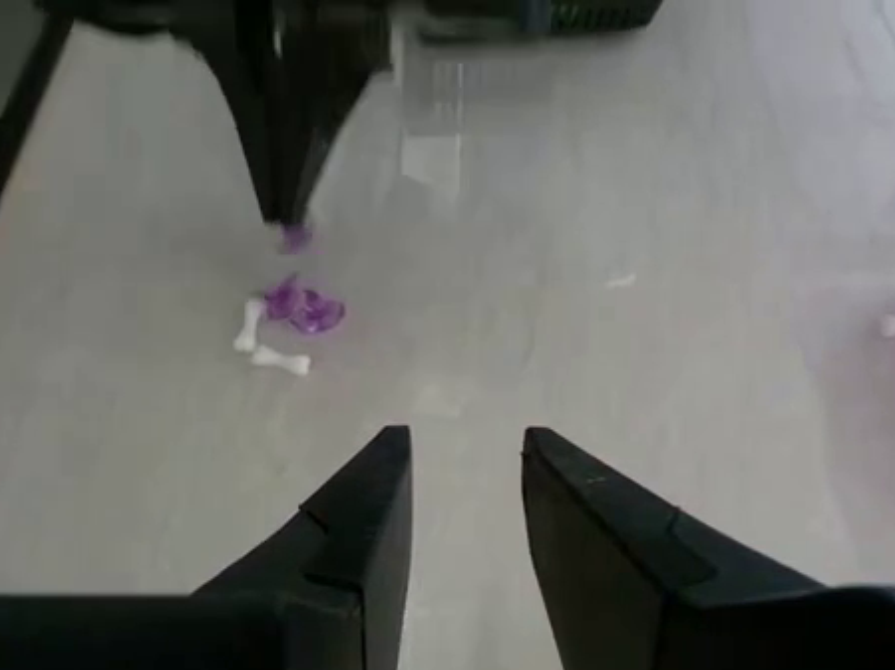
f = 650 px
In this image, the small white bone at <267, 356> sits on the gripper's left.
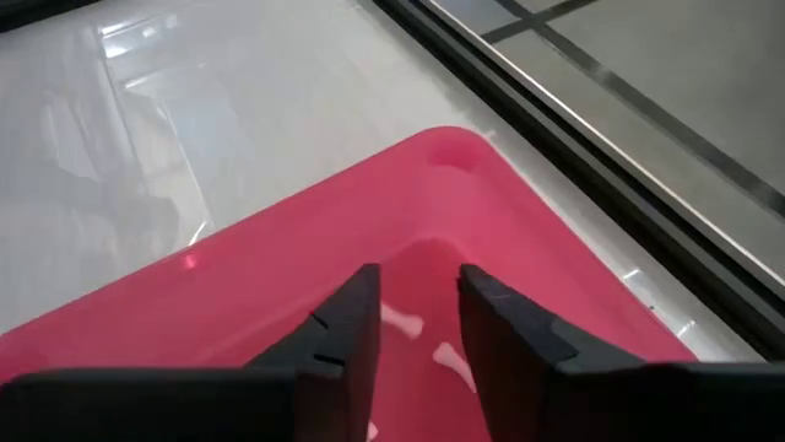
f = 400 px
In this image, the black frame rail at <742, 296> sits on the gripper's right.
